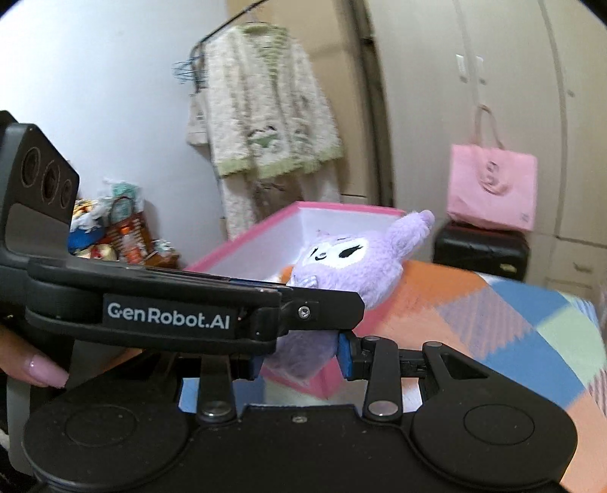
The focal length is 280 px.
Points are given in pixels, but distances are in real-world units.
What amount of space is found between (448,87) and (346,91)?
475mm

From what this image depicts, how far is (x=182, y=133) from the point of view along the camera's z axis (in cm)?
134.7

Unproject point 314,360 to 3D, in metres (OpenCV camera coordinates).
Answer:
(0.007, 0.043, 0.121)

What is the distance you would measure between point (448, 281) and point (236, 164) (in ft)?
2.52

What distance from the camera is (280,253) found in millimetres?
507

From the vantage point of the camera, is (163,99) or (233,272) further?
(163,99)

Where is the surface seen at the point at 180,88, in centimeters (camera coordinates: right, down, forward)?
(-65.4, -96.9, 124.0)

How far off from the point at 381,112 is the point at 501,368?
4.228 ft

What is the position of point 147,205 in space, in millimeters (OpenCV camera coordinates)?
(-794, -308, 1314)

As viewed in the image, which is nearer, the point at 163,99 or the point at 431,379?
the point at 431,379

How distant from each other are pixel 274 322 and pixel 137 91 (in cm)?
158.5

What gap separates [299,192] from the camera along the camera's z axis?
1469 millimetres

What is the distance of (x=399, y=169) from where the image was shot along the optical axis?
102.9cm

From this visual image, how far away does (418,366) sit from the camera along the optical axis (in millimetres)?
84

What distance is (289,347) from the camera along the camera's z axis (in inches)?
4.72

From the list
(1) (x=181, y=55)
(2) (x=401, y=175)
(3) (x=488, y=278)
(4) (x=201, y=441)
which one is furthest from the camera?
(1) (x=181, y=55)

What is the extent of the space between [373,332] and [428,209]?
851mm

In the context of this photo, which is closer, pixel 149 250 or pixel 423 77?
pixel 423 77

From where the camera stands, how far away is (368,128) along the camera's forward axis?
1.17 m

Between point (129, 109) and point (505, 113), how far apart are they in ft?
5.42

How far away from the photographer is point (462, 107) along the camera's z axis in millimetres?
765

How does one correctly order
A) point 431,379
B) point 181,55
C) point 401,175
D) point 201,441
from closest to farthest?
point 201,441
point 431,379
point 401,175
point 181,55

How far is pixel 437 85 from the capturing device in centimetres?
77.9
